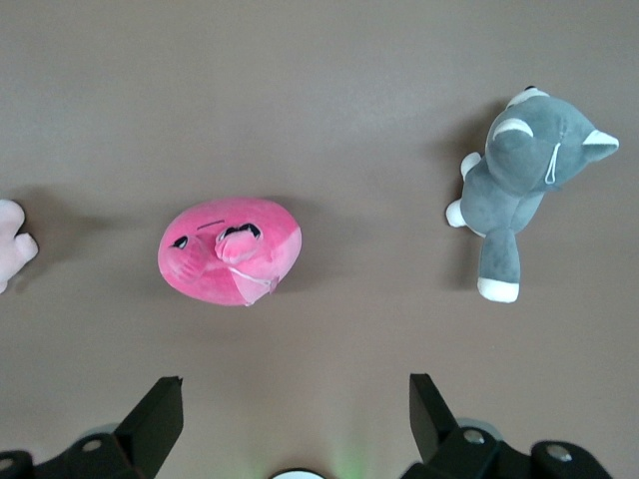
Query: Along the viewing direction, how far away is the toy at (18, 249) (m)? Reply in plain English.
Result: It's about 0.564m away.
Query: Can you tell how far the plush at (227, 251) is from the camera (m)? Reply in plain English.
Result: Its depth is about 0.405m.
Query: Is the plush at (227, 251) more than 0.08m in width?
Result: yes
